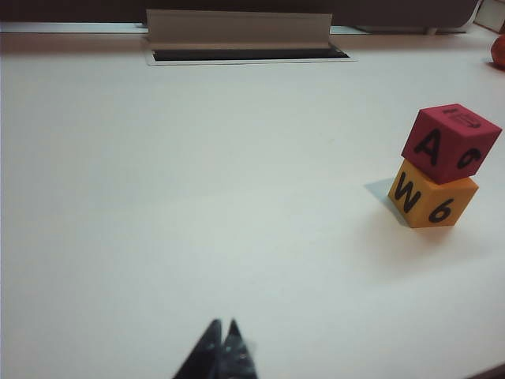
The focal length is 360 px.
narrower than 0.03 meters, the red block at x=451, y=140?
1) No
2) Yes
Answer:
1) No
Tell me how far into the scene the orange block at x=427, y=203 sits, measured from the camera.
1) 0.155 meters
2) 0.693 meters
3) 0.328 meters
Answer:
3) 0.328 meters
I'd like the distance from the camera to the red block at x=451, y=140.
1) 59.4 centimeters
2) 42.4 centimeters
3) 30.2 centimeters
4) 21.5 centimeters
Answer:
3) 30.2 centimeters
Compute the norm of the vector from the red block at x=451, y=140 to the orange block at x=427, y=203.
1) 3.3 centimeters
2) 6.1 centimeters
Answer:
2) 6.1 centimeters
